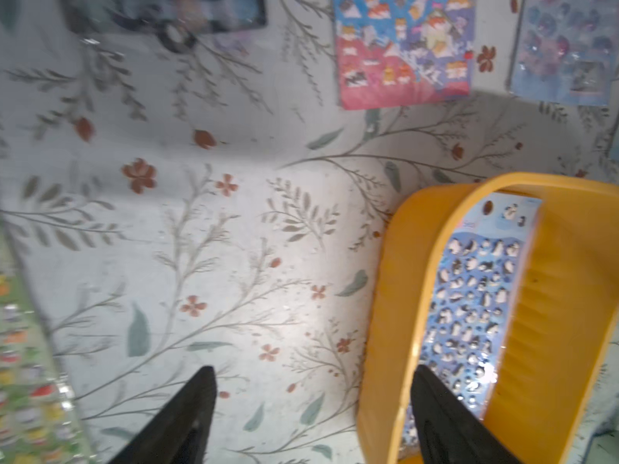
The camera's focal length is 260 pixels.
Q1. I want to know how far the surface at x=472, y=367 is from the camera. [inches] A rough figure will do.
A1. 9 inches.

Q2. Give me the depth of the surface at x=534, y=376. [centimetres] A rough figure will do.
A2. 22 centimetres.

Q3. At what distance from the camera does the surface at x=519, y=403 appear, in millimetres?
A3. 224 millimetres.

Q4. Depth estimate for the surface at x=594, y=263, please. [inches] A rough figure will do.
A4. 7 inches.

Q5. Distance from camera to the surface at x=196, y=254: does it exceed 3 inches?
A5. Yep.

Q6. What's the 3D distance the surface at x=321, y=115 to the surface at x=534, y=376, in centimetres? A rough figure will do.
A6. 26 centimetres.

